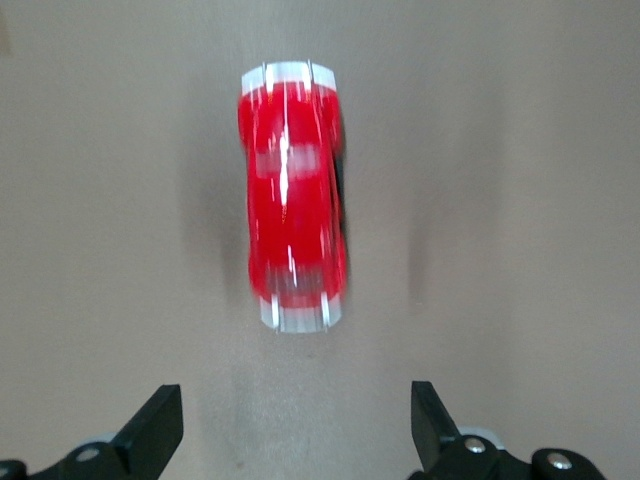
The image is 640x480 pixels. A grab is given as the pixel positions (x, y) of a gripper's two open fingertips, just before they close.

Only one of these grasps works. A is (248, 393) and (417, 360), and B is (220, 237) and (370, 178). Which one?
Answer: B

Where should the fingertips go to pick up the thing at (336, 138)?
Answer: [[230, 206], [360, 200]]

